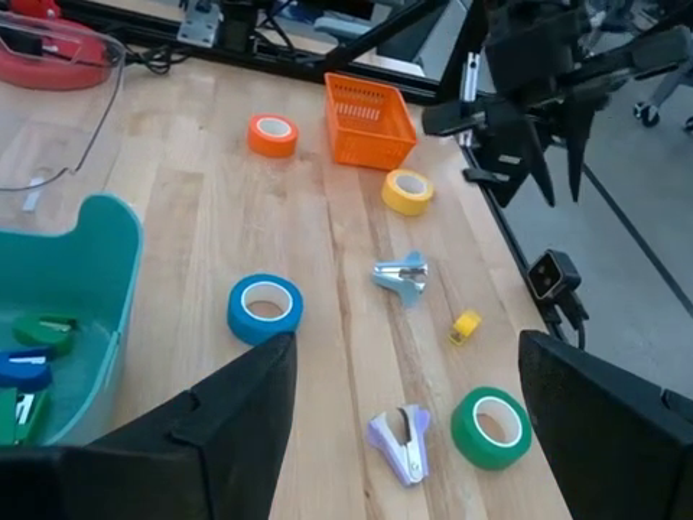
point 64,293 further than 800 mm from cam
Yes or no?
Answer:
no
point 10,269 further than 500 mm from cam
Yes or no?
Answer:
no
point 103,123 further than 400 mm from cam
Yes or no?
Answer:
yes
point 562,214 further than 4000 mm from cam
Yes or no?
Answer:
no
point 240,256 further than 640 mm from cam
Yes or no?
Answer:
no
